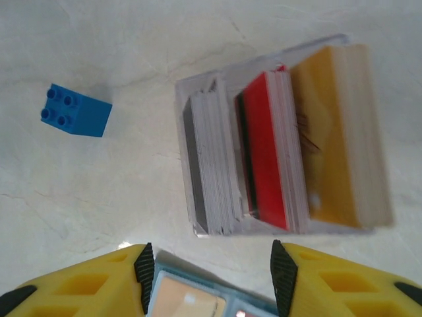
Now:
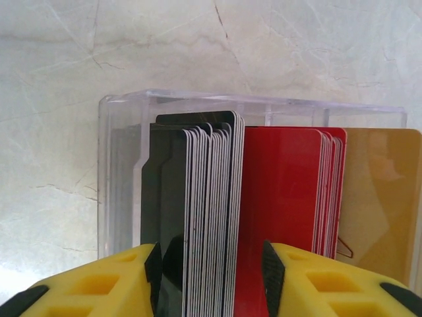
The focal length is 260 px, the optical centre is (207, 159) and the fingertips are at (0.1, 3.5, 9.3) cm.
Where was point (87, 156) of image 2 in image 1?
[172, 134]
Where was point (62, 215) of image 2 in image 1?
[165, 170]
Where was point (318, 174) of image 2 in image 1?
[271, 96]
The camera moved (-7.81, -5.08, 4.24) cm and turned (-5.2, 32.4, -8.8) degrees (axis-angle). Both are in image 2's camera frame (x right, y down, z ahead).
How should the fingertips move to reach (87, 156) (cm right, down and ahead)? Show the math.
Match in image 1: (172, 134)
Lens distortion: small
Without the rotation = (172, 134) rotated by (5.2, -32.4, 8.8) degrees = (-5, 78)
Disparity in x = -5 - 87 = -92 px
Pixels from centre = -5 - 207 = -212 px
Depth = (focal length * move right - pixels from centre * move ahead) / disparity = (260 * (-7.81) - (-212) * 4.24) / (-92) = (-2030.6 - (-898.88)) / (-92) = -1131.72 / (-92) = 12.3 cm
Right of the camera = (x - centre x) * depth / focal length = (87 - 207) * 12.3 / 260 = -5.7 cm
Down from the camera = (y - centre y) * depth / focal length = (156 - 159) * 12.3 / 260 = -0.1 cm
From the fingertips = (right, down, depth) - fingertips = (-5.7, -0.1, 12.3) - (0.1, 3.5, 9.3) = (-5.8, -3.6, 3.0) cm
Between the fingers? no
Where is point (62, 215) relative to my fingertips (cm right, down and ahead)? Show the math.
Match in image 1: (165, 170)
Lens distortion: small
Without the rotation = (165, 170) rotated by (5.2, -32.4, 8.8) degrees = (-23, 123)
Disparity in y = 123 - 215 = -92 px
Pixels from centre = 123 - 159 = -36 px
Depth = (focal length * move down - pixels from centre * move ahead) / disparity = (260 * (-5.08) - (-36) * 4.24) / (-92) = (-1320.8 - (-152.64)) / (-92) = -1168.16 / (-92) = 12.7 cm
Right of the camera = (x - centre x) * depth / focal length = (62 - 207) * 12.7 / 260 = -7.1 cm
Down from the camera = (y - centre y) * depth / focal length = (215 - 159) * 12.7 / 260 = 2.7 cm
From the fingertips = (right, down, depth) - fingertips = (-7.1, 2.7, 12.7) - (0.1, 3.5, 9.3) = (-7.2, -0.8, 3.4) cm
Between the fingers? no
